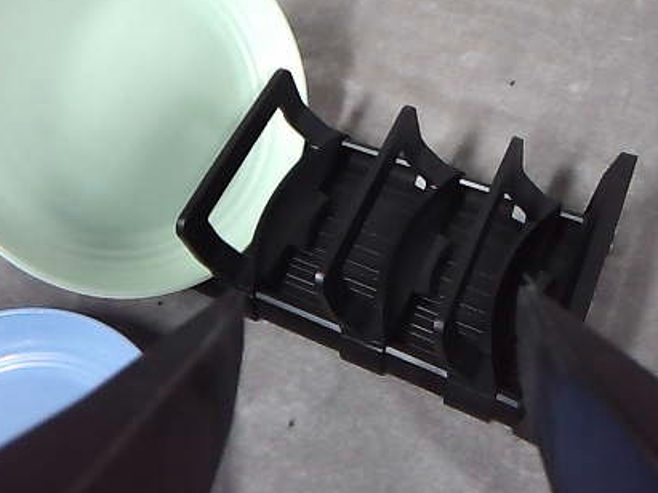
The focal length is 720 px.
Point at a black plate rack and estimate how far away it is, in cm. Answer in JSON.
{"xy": [383, 255], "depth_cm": 38.4}
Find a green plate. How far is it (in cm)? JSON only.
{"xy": [101, 39], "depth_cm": 37.2}
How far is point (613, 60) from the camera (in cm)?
45.6
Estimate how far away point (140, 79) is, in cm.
38.4
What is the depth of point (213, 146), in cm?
40.8
